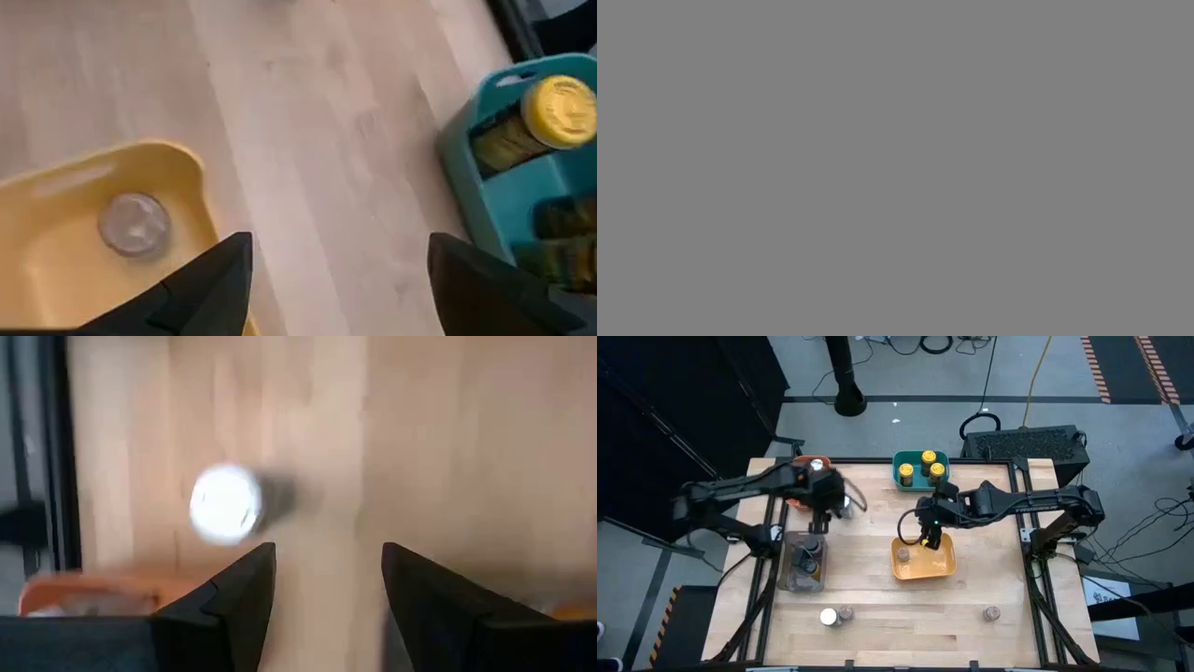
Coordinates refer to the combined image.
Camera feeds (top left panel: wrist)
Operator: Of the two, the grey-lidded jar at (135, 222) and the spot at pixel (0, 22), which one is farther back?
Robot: the spot at pixel (0, 22)
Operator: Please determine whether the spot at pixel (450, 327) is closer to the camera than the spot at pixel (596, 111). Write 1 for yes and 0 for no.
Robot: 1
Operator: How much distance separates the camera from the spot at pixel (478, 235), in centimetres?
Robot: around 33.2 cm
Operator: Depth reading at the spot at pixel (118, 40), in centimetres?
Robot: around 33.3 cm
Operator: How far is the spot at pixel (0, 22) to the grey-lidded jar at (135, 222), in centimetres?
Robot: around 21.3 cm
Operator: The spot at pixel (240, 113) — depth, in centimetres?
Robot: around 33.8 cm
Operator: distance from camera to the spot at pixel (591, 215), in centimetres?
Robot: around 30.7 cm
